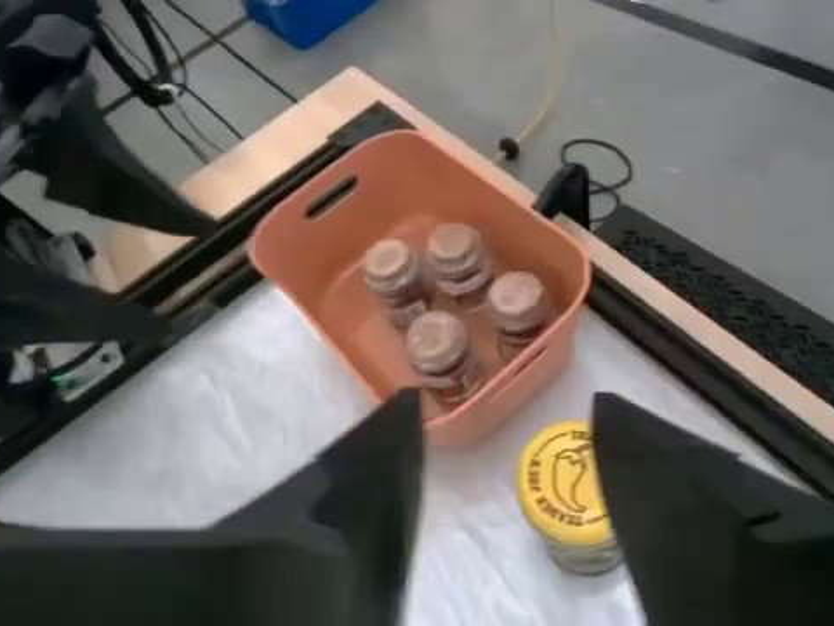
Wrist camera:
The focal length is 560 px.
Question: If a torch held at the camera lights two identical objects, which ends up lit more weakly, the tan-lidded jar @ x=436, y=339 or the yellow lid @ x=560, y=492?
A: the yellow lid B: the tan-lidded jar
Answer: B

Question: Suppose a laser rangefinder on the camera measures both. Which reflection returns sooner, the tan-lidded jar @ x=436, y=339 or the yellow lid @ x=560, y=492?
A: the tan-lidded jar B: the yellow lid
Answer: B

Question: If the photo is trimmed a little at a time from the top, which of the tan-lidded jar @ x=436, y=339 or the yellow lid @ x=560, y=492 gets cut off first?
A: the yellow lid B: the tan-lidded jar
Answer: B

